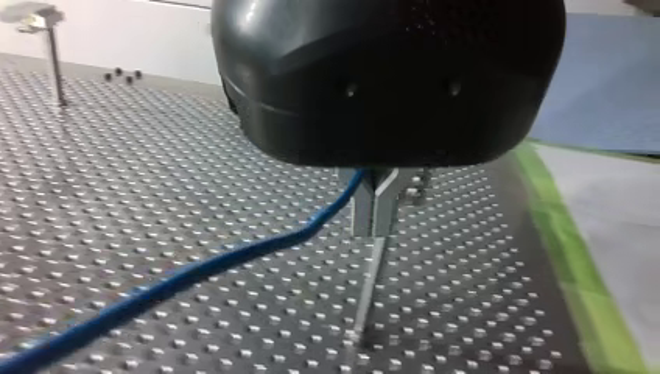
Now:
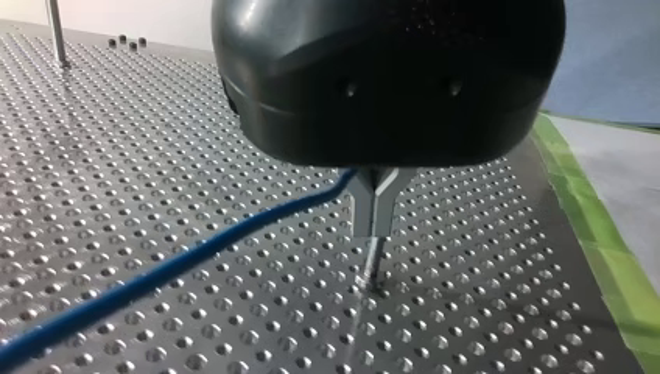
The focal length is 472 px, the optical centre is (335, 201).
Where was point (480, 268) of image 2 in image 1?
[467, 316]
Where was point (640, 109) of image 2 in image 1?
[624, 136]
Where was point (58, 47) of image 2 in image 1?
[56, 84]
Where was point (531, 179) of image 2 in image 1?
[516, 218]
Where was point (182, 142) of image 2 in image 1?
[180, 187]
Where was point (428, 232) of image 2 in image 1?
[418, 279]
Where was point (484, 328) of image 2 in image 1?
out of view
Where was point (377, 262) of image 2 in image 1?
[368, 314]
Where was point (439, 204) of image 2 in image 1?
[429, 247]
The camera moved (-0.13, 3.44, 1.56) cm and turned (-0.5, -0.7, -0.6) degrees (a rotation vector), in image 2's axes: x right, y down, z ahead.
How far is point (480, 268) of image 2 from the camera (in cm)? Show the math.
Match in image 1: (467, 316)
Lens distortion: small
Corrected for the turn = (467, 316) rotated by (0.5, 0.7, 0.6) degrees = (472, 313)
Parallax in y = 313 - 268 = 45 px
Pixels from centre = 313 - 201 = 112 px
Depth = (focal length × move down - pixels from centre × move ahead) / parallax = (472 × 3.44 - 112 × 1.56) / 45 = (1623.68 - 174.72) / 45 = 1448.96 / 45 = 32.2 cm
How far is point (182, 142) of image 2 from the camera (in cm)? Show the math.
Match in image 1: (180, 187)
Lens distortion: small
Corrected for the turn = (180, 187) rotated by (0.5, 0.7, 0.6) degrees = (186, 181)
Parallax in y = 181 - 142 = 39 px
Pixels from centre = 181 - 201 = -20 px
Depth = (focal length × move down - pixels from centre × move ahead) / parallax = (472 × 3.44 - (-20) × 1.56) / 39 = (1623.68 - (-31.2)) / 39 = 1654.88 / 39 = 42.4 cm
